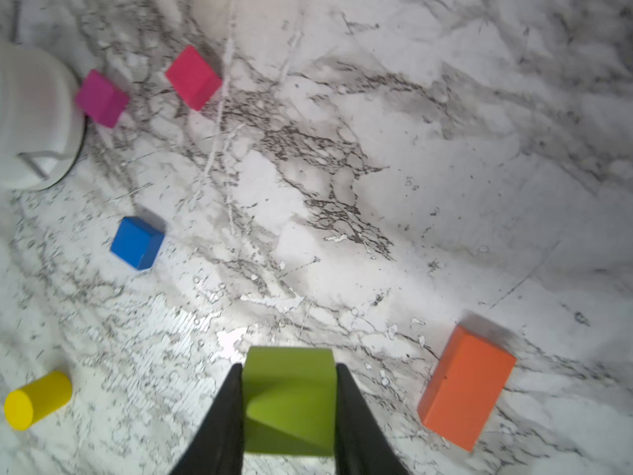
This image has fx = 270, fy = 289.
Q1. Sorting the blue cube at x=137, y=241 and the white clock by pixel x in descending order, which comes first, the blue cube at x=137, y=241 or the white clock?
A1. the blue cube

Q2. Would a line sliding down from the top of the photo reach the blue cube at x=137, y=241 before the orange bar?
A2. yes

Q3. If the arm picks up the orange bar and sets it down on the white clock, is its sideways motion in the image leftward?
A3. yes

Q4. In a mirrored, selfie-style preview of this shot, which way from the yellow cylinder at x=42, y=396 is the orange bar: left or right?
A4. left

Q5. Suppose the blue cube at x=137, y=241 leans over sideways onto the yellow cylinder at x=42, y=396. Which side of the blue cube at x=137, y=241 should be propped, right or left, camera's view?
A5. left

